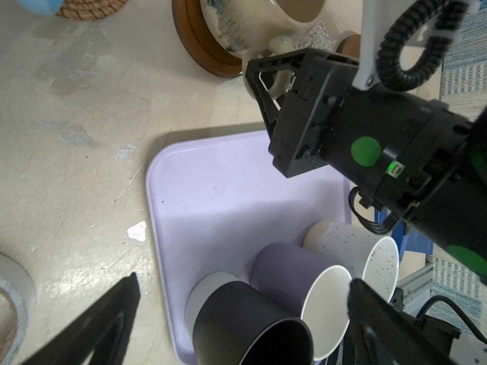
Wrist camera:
Q1. From what the wrist cam shows, up or down to be dead-on the wooden coaster at pixel (202, 46)?
A1. Up, in the image.

Q2. From what the wrist cam shows, up or down to be dead-on the beige mug at pixel (262, 6)?
A2. Up, in the image.

Q3. Distance from the jaw tips to the wooden coaster at pixel (202, 46) along the approach axis (meters)?
A3. 0.181 m more.

Q4. whats the distance to the speckled white cup at pixel (343, 242) from the gripper fingers
I need it in meters.
A4. 0.231 m from the fingertips.

Q5. Which side would I find the wooden coaster at pixel (202, 46) on relative to my fingers, left or right?
A5. For the wooden coaster at pixel (202, 46), it's left.

Q6. If I wanted my jaws lined up with the beige mug at pixel (262, 6), how far would I slide sideways (meters)?
A6. 0.013 m to the right.

